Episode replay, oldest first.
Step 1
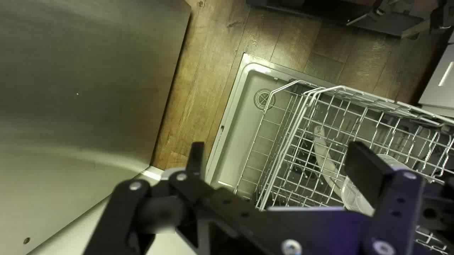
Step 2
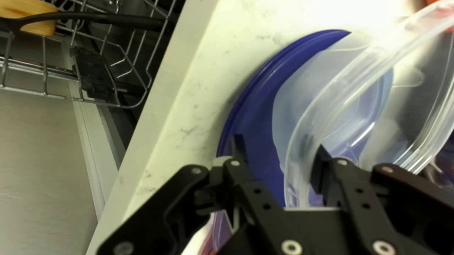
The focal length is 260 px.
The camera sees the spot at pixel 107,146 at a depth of 36.0 centimeters.
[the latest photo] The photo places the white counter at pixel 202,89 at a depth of 17.1 centimeters.
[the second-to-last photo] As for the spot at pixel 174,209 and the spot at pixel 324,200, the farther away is the spot at pixel 324,200.
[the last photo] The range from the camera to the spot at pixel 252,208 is 8.8 centimeters.
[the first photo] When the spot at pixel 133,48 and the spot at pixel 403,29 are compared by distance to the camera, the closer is the spot at pixel 133,48.
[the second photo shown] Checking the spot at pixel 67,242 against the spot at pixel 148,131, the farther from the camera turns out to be the spot at pixel 67,242.
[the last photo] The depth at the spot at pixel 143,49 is 42.4 centimeters.
